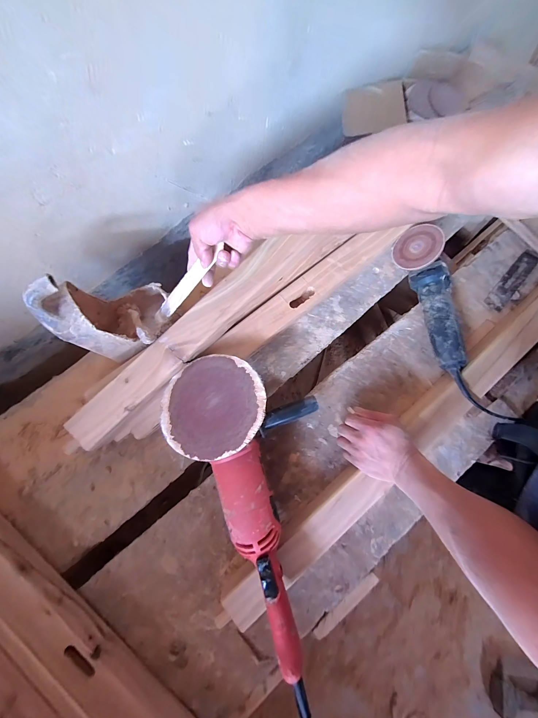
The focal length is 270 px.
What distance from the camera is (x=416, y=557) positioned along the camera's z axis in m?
1.15

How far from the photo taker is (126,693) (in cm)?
41.7

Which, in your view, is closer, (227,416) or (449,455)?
(227,416)

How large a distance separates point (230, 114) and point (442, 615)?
5.748 ft

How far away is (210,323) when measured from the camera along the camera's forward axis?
1.527 feet

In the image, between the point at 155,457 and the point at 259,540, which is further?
the point at 155,457

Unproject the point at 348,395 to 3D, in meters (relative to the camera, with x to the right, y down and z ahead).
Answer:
(0.161, 0.074, 0.555)

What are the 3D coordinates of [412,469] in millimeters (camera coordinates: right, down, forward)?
(215, 165, 406)

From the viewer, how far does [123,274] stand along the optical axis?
1.916ft

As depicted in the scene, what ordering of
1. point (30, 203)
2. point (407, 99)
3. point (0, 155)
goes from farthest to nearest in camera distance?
point (407, 99) → point (30, 203) → point (0, 155)

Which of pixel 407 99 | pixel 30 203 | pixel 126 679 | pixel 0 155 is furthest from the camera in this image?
pixel 407 99

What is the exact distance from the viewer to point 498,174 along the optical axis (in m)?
0.21

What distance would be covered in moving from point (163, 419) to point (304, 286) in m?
0.35

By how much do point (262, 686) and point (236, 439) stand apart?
1.465 ft

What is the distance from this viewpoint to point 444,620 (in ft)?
3.60

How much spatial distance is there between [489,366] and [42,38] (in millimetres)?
753

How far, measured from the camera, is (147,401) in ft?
1.48

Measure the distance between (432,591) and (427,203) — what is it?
146.9 cm

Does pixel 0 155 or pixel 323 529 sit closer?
pixel 0 155

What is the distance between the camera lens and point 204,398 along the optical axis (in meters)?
0.45

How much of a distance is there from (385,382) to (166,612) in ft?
1.92

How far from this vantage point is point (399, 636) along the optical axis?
3.583 ft

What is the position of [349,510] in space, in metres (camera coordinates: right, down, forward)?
(0.138, 0.258, 0.464)
